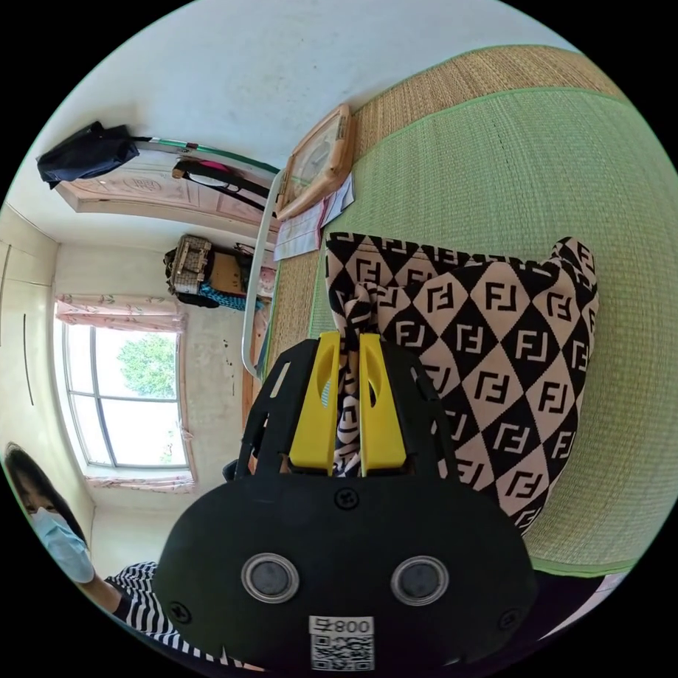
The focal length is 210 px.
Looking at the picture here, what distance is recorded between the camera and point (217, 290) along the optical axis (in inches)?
75.35

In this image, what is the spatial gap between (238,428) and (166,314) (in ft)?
6.275

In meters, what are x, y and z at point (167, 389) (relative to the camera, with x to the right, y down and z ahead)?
(-2.449, 0.707, 2.295)

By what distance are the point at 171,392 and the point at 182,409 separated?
0.297 m

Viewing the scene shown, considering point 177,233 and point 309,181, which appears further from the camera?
point 177,233

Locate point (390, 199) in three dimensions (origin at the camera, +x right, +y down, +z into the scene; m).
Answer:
(0.096, -0.266, 0.335)

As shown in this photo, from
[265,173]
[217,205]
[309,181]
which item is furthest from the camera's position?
[217,205]

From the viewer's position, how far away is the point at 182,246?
152.9 centimetres

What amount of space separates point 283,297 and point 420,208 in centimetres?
50.9

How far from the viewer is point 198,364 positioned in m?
2.403

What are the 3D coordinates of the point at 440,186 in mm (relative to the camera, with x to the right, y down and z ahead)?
(158, -243, 250)

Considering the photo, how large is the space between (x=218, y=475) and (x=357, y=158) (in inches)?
157.06

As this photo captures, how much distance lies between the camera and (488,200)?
195mm

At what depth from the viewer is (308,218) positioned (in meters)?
0.567

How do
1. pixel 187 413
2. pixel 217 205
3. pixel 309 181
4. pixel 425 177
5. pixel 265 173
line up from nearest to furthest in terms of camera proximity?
pixel 425 177 < pixel 309 181 < pixel 265 173 < pixel 217 205 < pixel 187 413

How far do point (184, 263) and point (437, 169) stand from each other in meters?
2.128

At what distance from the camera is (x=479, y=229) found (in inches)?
8.27

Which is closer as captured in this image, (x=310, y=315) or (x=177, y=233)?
(x=310, y=315)

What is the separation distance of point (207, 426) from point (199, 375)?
78.6 cm

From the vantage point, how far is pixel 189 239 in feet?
5.062

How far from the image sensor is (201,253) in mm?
1639

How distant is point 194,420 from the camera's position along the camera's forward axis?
239.6 cm

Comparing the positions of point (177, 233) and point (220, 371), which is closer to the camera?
point (177, 233)
